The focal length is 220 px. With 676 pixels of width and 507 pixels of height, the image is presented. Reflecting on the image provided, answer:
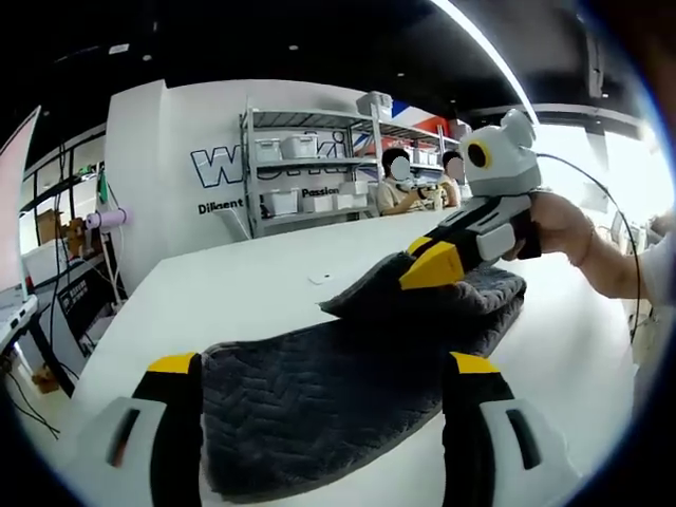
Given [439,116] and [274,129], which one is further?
[439,116]

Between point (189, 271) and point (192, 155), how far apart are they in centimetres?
238.0

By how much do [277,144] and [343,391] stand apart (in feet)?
8.011

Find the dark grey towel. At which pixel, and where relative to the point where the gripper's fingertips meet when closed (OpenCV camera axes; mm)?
[350,391], offset (18, 67, 42)

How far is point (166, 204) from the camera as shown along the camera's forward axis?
2.044m

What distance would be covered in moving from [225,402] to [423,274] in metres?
0.198

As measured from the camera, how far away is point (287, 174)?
2.911 meters

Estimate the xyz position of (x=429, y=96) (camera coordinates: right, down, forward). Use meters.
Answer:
(2.009, -3.298, 3.443)

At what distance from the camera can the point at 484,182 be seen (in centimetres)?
17.4

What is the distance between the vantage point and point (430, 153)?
3711 mm

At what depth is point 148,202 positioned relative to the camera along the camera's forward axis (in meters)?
1.856

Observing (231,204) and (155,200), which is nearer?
(155,200)

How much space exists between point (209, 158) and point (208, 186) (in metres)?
0.354

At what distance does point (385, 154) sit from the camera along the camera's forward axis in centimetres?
194.6

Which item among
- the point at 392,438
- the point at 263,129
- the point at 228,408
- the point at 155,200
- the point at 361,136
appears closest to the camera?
the point at 392,438

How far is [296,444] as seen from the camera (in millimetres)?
116

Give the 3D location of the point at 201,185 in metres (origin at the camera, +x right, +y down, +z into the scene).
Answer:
(-1.603, -0.853, 2.287)

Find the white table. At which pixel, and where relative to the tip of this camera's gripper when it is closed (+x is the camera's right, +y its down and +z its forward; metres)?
[244, 285], offset (-0.185, 0.014, 0.321)

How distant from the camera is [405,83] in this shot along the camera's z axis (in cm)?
301.5
